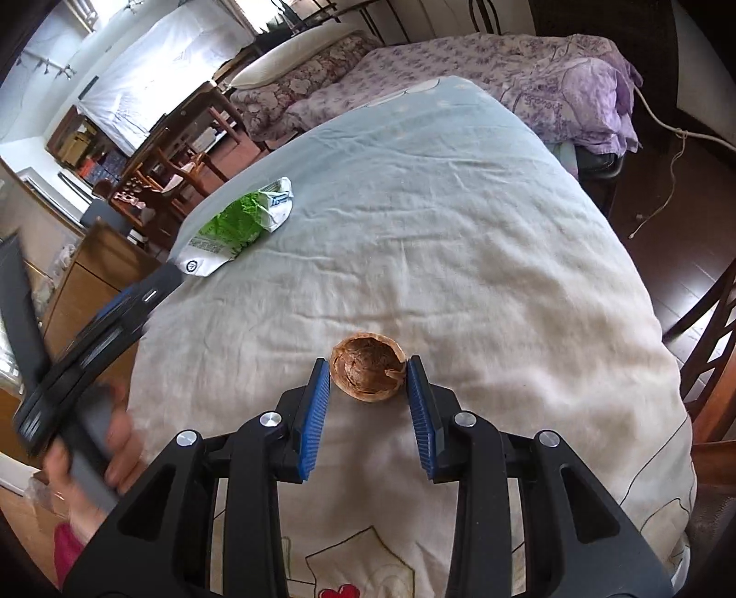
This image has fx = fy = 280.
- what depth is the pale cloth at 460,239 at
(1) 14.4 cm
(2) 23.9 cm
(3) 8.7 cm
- 1
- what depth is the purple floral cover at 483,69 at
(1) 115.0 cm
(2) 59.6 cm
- 2
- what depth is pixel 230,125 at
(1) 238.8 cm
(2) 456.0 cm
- 1
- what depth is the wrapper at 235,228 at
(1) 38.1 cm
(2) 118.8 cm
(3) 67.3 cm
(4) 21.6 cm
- 4
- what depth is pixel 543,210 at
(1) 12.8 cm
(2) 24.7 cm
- 1
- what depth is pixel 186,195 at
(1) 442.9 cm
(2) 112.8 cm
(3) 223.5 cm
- 3
